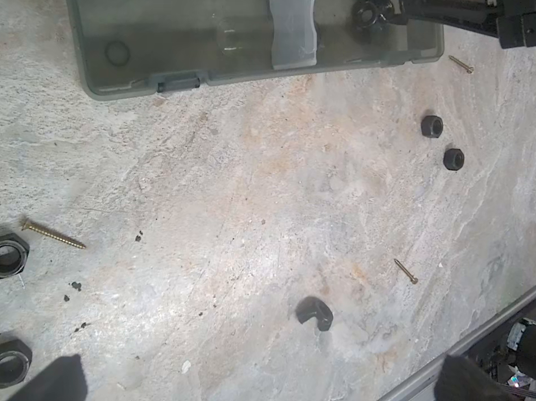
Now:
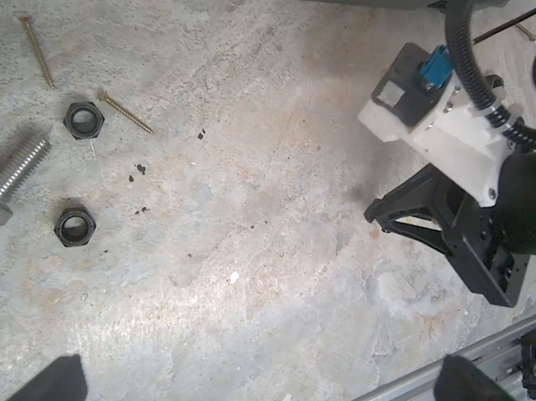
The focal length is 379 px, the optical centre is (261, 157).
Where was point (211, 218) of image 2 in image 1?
[156, 316]
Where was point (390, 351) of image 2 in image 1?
[346, 394]
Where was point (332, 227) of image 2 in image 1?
[282, 294]
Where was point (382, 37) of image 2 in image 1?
[321, 99]
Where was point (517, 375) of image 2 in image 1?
hidden
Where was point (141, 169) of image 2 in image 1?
[76, 286]
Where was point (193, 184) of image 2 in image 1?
[134, 288]
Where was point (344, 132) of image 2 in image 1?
[288, 201]
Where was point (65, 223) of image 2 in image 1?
out of view
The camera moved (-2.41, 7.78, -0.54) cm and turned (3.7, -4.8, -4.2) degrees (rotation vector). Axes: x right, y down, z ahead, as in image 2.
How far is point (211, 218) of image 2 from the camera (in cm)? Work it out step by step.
Match in image 1: (156, 316)
Lens distortion: small, but non-square pixels can throw off triangulation
Estimated depth: about 27.6 cm
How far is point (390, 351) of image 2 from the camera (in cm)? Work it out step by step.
Match in image 1: (346, 394)
Lens distortion: small, but non-square pixels can throw off triangulation
Estimated depth: about 35.8 cm
